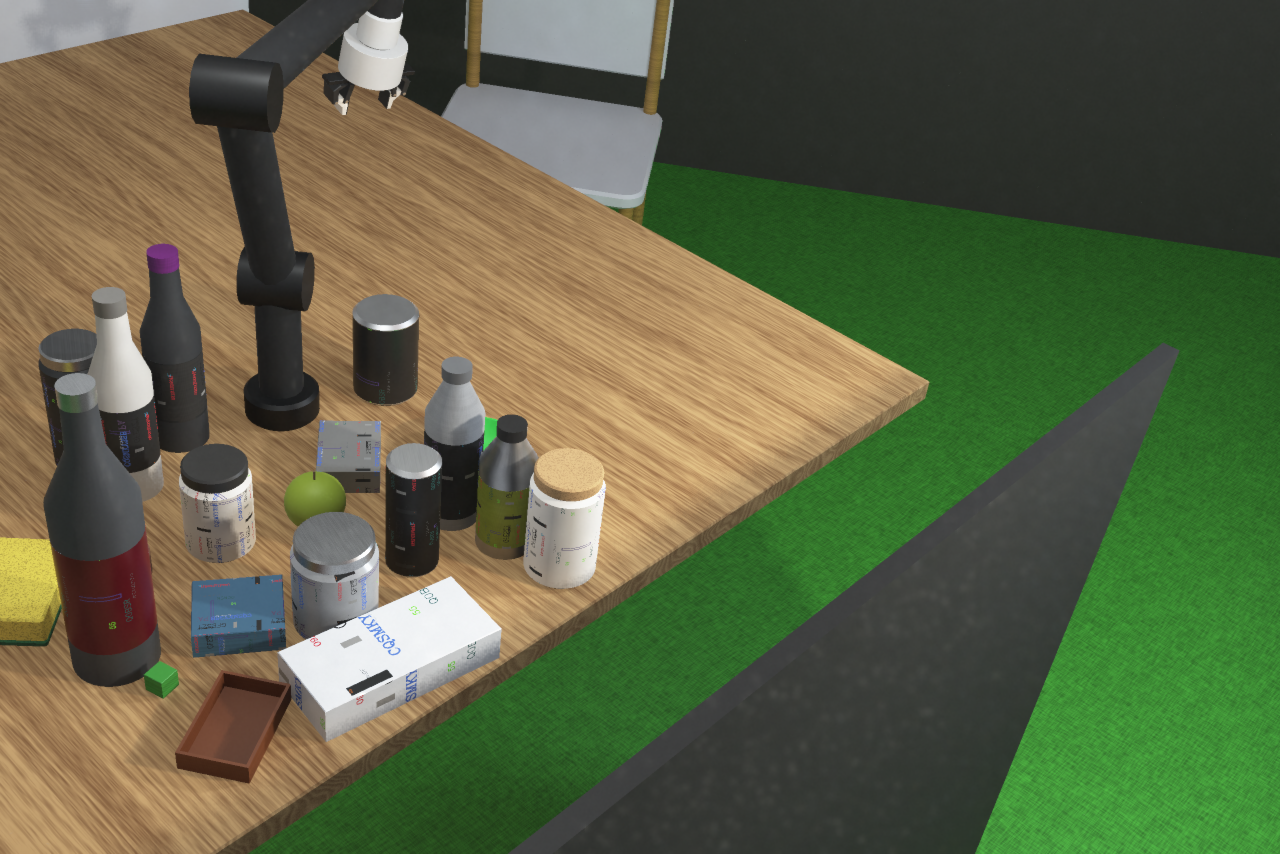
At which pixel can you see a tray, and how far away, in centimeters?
(234,727), 122.1 centimeters

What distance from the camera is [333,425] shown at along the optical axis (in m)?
1.533

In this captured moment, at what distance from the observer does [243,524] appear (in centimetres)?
136.8

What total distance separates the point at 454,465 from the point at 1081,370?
2.166 metres

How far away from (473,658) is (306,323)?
24.21 inches

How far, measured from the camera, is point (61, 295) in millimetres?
1729

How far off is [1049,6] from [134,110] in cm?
228.0

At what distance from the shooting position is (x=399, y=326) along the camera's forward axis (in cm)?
156.2

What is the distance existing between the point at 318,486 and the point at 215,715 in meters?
0.268

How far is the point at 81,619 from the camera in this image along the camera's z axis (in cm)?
119.8

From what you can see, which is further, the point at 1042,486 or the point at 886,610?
the point at 1042,486

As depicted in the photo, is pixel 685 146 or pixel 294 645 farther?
pixel 685 146

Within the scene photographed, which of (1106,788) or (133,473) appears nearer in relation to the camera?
(133,473)

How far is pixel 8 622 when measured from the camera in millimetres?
1253

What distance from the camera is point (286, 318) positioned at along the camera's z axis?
4.905 ft

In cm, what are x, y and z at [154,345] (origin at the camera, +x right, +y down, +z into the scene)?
(-49.4, -8.3, 143.2)

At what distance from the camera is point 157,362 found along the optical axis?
1444 mm

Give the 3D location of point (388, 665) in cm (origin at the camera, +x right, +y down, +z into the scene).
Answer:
(-22.3, 21.2, 124.9)
